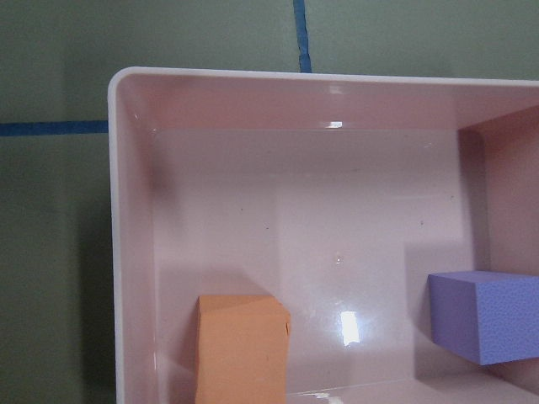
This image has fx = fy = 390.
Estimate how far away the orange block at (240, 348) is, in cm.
26.0
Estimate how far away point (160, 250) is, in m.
0.31
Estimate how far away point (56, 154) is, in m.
0.30
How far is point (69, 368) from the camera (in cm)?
29.2
